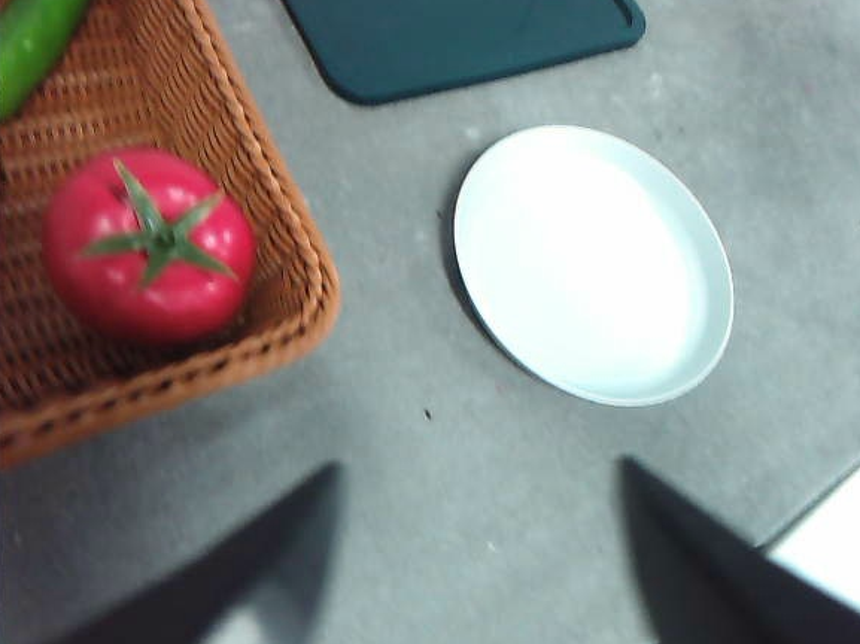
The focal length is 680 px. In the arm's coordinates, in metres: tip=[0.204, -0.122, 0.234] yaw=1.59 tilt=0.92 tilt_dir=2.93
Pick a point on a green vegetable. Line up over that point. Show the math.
Green vegetable: at (39, 24)
Going straight down, the gripper lands at: (350, 616)
Offset right in the image ≈ -0.178 m
Offset up in the image ≈ 0.247 m
Image right, in the arm's axes = (cos(yaw), sin(yaw)) = (cos(1.59), sin(1.59)) = (-0.019, 1.000)
Image up, in the arm's axes = (-sin(yaw), cos(yaw)) = (-1.000, -0.019)
Move = offset right * image right + offset up * image up = -0.178 * (-0.019, 1.000) + 0.247 * (-1.000, -0.019) = (-0.244, -0.183) m
New position = tip + move = (0.204, -0.122) + (-0.244, -0.183) = (-0.040, -0.305) m
Length of the move = sqrt((-0.244)^2 + (-0.183)^2) = 0.305 m
Lined up to begin with (within 0.02 m)? 0.305 >= 0.02, so no
